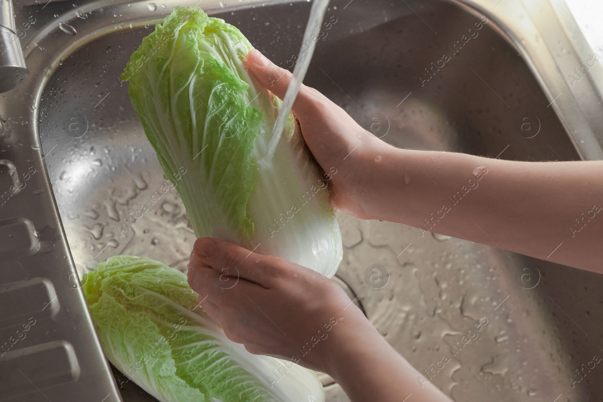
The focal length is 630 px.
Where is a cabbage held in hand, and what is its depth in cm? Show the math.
Pixel: (230, 144)
Endpoints: (156, 26), (328, 276)
Apparent span = √((328 - 156)² + (276 - 26)²) = 303 px
Real span ≈ 26.0 cm
Depth = focal length × real span / apparent span = 630 × 26.0 / 303 = 54.1 cm
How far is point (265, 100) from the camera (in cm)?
55.6
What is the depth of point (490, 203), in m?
0.529
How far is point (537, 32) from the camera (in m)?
0.703
